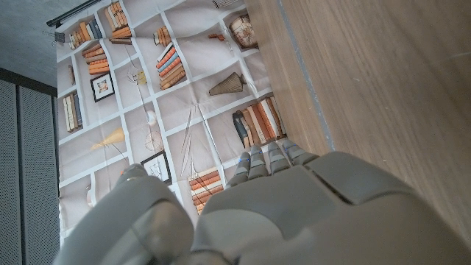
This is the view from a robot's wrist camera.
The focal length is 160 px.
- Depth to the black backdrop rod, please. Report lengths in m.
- That's 0.801 metres.
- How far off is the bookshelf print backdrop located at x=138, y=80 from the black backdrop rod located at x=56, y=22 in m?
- approx 0.587 metres
